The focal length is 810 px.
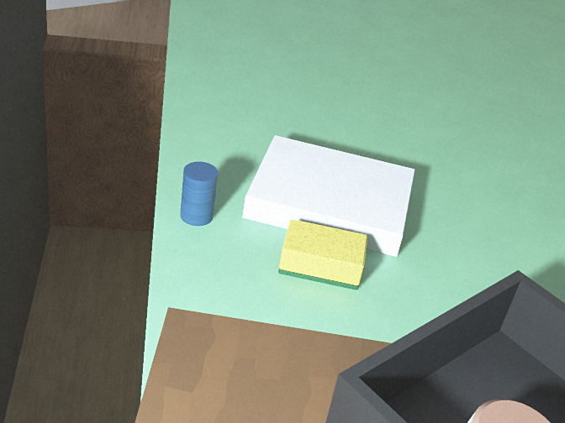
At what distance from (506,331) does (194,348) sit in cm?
33.4

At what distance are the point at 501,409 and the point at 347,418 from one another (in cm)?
13.1

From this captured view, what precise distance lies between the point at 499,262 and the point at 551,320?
16.6 cm

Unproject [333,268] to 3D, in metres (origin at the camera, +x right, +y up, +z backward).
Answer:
(0.055, -0.062, -0.888)

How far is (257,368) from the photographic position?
2.597 ft

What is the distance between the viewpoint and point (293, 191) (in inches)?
38.52

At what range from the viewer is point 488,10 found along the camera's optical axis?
1.628 meters

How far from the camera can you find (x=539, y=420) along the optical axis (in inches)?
27.38

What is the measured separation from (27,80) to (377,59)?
727mm

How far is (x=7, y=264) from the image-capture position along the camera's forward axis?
155.3 centimetres

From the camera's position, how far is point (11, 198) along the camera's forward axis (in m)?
1.553

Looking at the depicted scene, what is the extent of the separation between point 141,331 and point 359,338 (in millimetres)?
1112

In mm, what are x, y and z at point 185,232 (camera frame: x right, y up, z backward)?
(-112, -24, -942)

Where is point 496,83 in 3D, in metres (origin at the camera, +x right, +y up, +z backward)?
(0.359, 0.215, -1.368)

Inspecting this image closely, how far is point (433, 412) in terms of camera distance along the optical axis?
0.773m

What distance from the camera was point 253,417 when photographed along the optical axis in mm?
743

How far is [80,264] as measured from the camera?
2.018m
